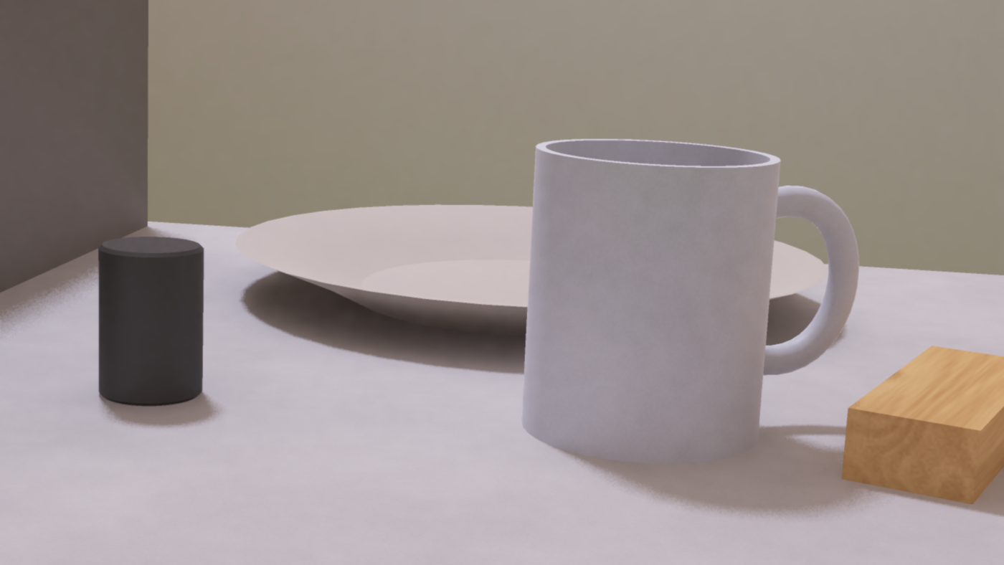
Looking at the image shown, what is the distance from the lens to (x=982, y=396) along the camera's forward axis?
477 millimetres

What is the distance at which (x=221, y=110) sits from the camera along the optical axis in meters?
3.524

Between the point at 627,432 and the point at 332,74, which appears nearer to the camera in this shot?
the point at 627,432

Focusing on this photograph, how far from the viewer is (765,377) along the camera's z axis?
0.578m

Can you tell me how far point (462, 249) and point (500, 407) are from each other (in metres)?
0.267

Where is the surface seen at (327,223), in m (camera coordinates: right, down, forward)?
(-0.086, -0.029, 0.762)

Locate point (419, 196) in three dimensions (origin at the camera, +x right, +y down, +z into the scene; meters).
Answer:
(-0.180, -0.188, 3.413)

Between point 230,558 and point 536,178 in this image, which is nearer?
point 230,558

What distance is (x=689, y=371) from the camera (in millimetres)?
462

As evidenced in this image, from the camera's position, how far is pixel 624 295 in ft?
1.502

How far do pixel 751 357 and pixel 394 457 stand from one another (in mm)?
113

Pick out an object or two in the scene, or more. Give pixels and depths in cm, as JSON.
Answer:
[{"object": "mug", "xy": [664, 297], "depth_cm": 45.6}, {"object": "block", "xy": [931, 426], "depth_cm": 44.4}]

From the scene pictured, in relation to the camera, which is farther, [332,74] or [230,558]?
[332,74]

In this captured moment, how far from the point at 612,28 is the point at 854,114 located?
52.6 cm

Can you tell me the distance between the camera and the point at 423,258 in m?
0.760

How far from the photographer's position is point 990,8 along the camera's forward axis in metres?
2.993

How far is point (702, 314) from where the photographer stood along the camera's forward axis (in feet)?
1.507

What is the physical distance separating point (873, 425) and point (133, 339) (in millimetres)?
231
